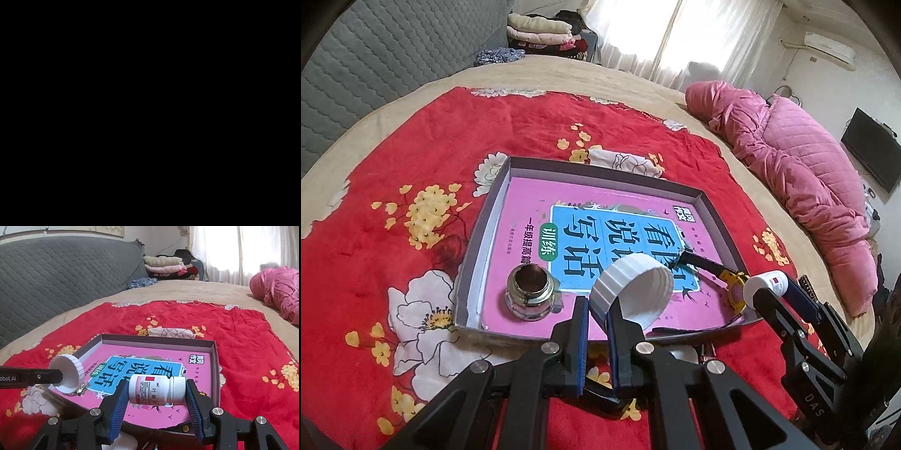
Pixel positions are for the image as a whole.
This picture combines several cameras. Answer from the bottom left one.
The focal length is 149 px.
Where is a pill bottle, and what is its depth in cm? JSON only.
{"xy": [156, 389], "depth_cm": 11.2}
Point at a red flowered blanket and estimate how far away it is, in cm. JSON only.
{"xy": [244, 333], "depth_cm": 39.8}
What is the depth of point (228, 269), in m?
2.249
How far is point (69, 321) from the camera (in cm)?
63.0
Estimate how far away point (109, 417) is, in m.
0.073
